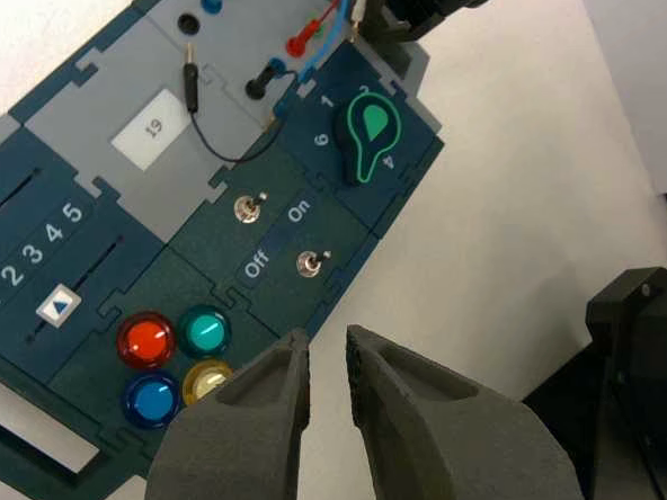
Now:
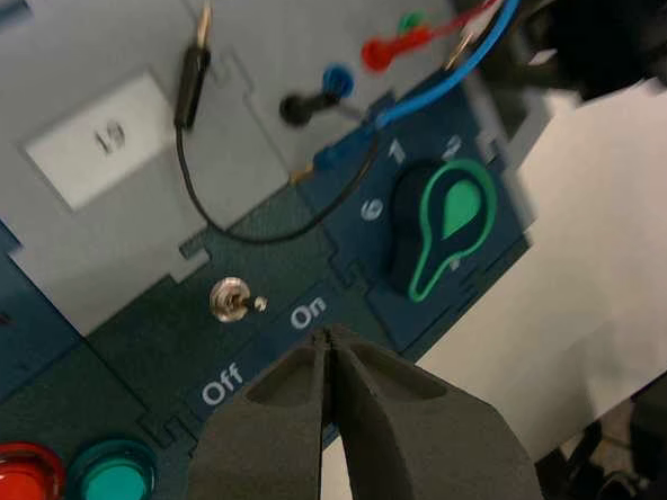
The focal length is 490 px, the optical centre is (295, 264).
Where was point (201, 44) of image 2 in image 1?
[190, 64]
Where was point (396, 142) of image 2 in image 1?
[325, 95]
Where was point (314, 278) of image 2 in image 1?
[297, 188]
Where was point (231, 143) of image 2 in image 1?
[223, 116]
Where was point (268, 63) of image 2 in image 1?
[232, 66]
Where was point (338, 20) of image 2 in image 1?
[267, 32]
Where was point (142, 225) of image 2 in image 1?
[184, 173]
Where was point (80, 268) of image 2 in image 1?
[155, 203]
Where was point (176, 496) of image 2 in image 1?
[245, 340]
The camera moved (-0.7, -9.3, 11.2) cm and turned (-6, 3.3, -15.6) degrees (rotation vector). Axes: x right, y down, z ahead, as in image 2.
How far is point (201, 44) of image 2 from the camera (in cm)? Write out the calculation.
Match in image 1: (190, 64)
Lens distortion: small
With the camera's turn undone = (190, 64) rotated by (6, -3.3, 15.6) degrees = (223, -28)
Disparity in y = -28 - 44 = -72 px
Pixels from centre = -28 - 264 = -292 px
Depth = (focal length * move down - pixels from centre * move ahead) / disparity = (490 * (-9.3) - (-292) * 11.2) / (-72) = (-4557 - (-3270.4)) / (-72) = -1286.6 / (-72) = 17.9 cm
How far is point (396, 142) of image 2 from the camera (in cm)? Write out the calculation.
Match in image 1: (325, 95)
Lens distortion: small
With the camera's turn undone = (325, 95) rotated by (6, -3.3, 15.6) degrees = (351, 48)
Disparity in y = 48 - 142 = -94 px
Pixels from centre = 48 - 264 = -216 px
Depth = (focal length * move down - pixels from centre * move ahead) / disparity = (490 * (-9.3) - (-216) * 11.2) / (-94) = (-4557 - (-2419.2)) / (-94) = -2137.8 / (-94) = 22.7 cm
